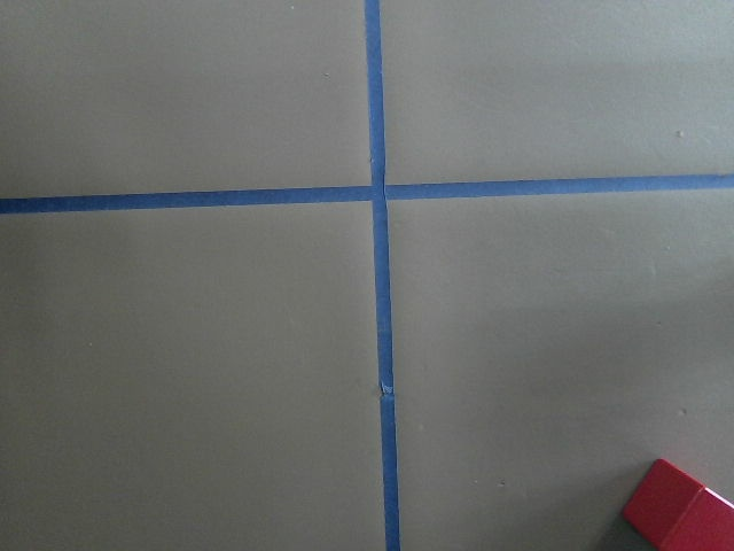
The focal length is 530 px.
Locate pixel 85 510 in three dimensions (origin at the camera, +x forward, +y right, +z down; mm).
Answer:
(357, -190, 156)

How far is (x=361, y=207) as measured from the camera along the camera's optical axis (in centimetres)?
35.5

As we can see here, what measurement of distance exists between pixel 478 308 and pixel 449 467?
0.111 meters

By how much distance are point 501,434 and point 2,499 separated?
1.112 feet

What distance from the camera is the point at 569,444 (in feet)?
1.205

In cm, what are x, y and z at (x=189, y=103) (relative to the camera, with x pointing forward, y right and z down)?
(34.7, -11.6, -11.4)

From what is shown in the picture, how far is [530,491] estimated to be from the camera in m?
0.368

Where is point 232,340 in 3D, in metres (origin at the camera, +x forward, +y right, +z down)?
(0.356, -0.090, 0.041)

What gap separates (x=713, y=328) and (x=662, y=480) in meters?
0.109

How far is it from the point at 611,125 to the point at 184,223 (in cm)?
29.3

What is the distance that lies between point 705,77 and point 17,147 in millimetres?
459

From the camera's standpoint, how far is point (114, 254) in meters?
0.350

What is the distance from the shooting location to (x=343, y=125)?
352 millimetres

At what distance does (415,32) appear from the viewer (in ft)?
1.152

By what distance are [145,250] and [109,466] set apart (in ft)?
0.481

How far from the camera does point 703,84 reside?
0.359 metres

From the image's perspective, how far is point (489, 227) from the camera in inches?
14.12

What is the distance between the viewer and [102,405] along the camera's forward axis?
13.95 inches
